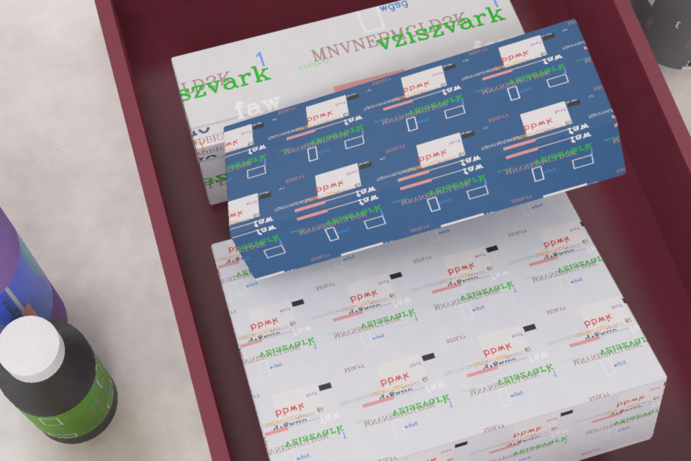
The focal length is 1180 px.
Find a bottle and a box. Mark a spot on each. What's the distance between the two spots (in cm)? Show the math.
Bottle: pixel (56, 379), depth: about 58.2 cm
Box: pixel (448, 346), depth: about 59.4 cm
Gap across the image: about 19.5 cm
Depth gap = 59.4 - 58.2 = 1.2 cm
Distance = sqrt(gap across the image^2 + depth gap^2) = sqrt(19.5^2 + 1.2^2) = 19.5 cm
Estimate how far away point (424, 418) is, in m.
0.569
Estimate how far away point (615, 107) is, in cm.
73.5
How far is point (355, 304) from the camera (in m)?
0.615
